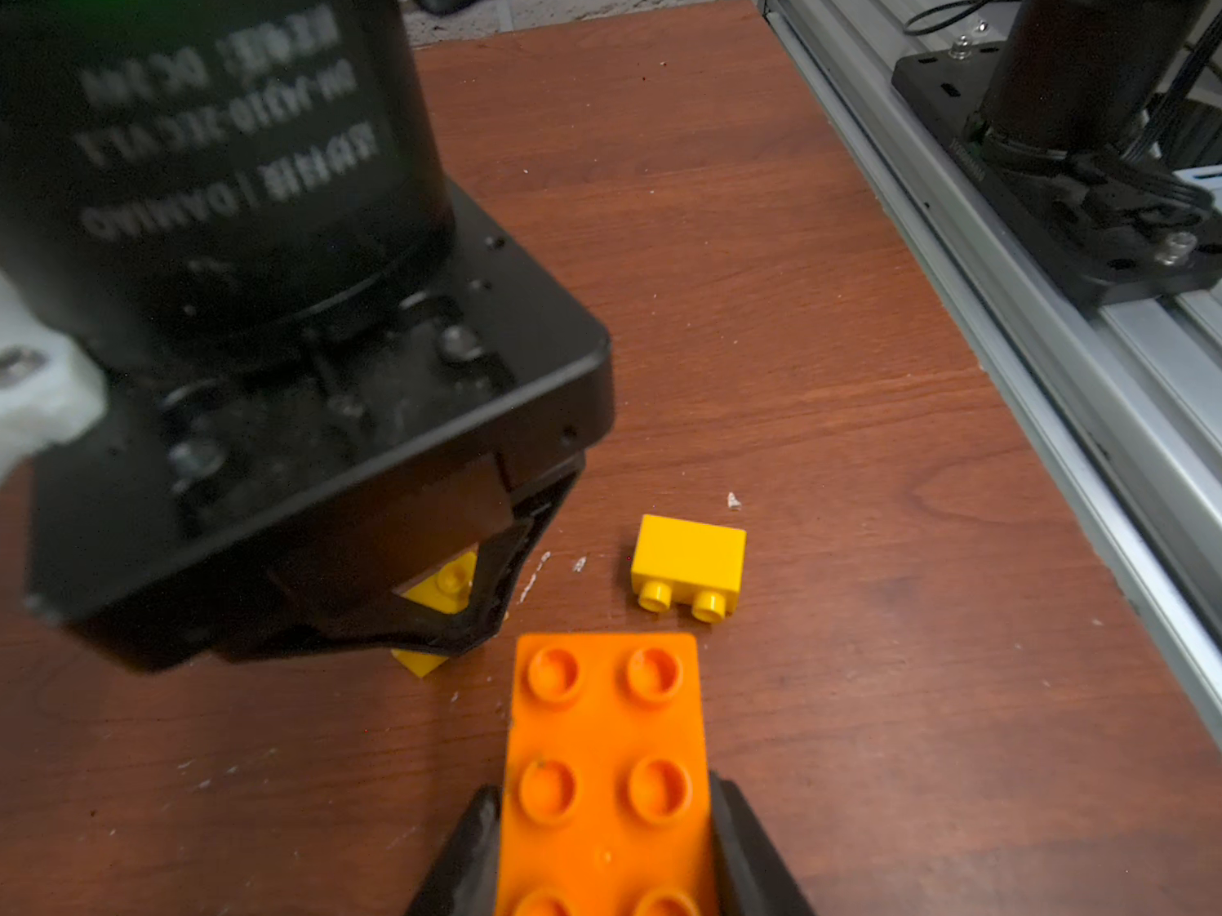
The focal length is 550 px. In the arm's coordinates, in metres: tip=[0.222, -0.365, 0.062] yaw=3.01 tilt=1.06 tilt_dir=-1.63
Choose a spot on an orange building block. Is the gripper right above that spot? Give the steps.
Orange building block: at (601, 714)
Going straight down, the gripper lands at: (610, 800)
Error right in the picture ≈ 0.001 m
Error up in the picture ≈ 0.010 m
Picture right, in the arm's axes = (cos(yaw), sin(yaw)) = (cos(3.01), sin(3.01)) = (-0.991, 0.131)
Picture up, in the arm's axes = (-sin(yaw), cos(yaw)) = (-0.131, -0.991)
Move = error right × picture right + error up × picture up = 0.001 × (-0.991, 0.131) + 0.010 × (-0.131, -0.991) = (-0.002, -0.010) m
New position = tip + move = (0.222, -0.365) + (-0.002, -0.010) = (0.220, -0.375) m
Length of the move = √((-0.002)² + (-0.010)²) = 0.010 m
Lined up (within 0.02 m)? 0.010 < 0.02, so yes
